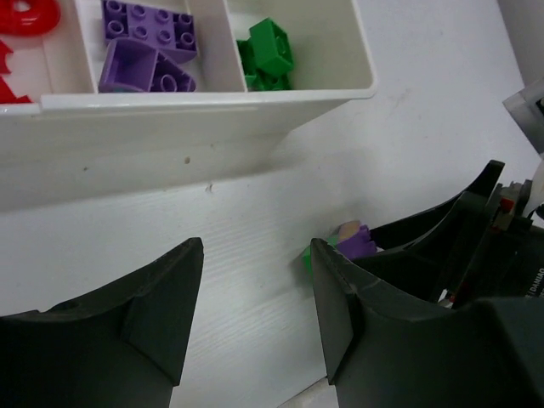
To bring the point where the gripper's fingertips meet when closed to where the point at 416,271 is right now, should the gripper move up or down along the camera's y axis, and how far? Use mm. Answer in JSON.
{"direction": "down", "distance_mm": 21}

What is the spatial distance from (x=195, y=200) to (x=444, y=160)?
0.31 m

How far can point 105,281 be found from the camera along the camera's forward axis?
21.8cm

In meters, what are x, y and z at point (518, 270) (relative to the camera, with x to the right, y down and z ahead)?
(0.138, 0.035, 0.186)

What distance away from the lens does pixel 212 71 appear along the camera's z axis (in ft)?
0.81

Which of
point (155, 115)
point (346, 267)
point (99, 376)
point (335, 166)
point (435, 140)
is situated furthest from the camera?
point (435, 140)

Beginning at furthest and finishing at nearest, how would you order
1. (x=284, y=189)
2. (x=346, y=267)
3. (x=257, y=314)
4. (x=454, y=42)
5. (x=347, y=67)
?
(x=454, y=42) → (x=284, y=189) → (x=257, y=314) → (x=347, y=67) → (x=346, y=267)

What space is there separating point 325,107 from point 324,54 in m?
0.05

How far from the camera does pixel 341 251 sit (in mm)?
258

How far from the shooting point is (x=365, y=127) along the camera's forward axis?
0.35m

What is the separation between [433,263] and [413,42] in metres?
0.34

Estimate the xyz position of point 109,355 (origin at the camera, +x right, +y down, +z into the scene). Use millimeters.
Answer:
(-32, 28, 63)

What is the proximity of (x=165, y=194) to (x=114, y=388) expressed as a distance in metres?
0.19

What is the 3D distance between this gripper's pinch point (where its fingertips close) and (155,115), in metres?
0.09

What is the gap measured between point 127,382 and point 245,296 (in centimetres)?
19.2

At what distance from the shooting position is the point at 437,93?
0.42 metres

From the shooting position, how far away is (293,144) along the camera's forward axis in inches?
11.92

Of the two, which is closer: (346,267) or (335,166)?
(346,267)

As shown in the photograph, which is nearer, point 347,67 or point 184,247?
point 184,247

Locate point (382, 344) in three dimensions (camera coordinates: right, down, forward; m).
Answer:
(0.020, 0.025, 0.061)

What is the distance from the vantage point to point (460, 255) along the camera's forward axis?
0.573 ft

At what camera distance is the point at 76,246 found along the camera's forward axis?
213mm

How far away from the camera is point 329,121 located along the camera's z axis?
0.33 m

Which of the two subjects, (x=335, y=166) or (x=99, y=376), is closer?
(x=99, y=376)

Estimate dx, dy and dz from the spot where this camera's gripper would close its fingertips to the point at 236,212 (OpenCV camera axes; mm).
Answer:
(-24, -13, 119)

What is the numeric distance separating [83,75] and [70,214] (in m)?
0.10

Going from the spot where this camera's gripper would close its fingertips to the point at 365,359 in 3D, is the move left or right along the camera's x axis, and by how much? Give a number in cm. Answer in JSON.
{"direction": "right", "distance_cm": 2.6}
